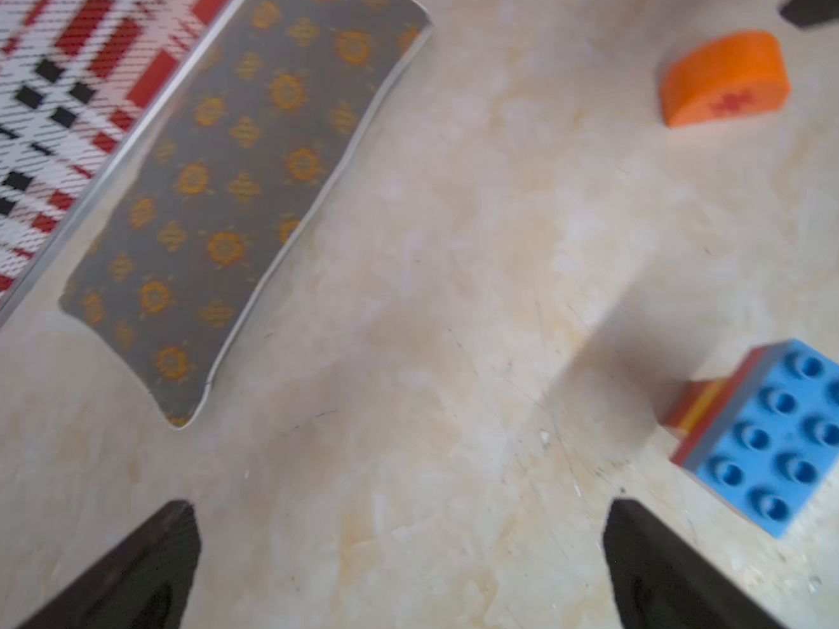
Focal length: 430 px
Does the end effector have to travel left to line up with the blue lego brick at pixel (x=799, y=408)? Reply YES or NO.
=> NO
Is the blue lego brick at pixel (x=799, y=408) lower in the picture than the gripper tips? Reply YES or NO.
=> NO
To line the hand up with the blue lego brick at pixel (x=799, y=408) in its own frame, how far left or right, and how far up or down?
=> 15.0 cm to the right / 2.4 cm down
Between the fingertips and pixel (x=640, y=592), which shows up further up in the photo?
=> the fingertips
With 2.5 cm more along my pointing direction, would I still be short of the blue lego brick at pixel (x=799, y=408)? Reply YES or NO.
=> YES
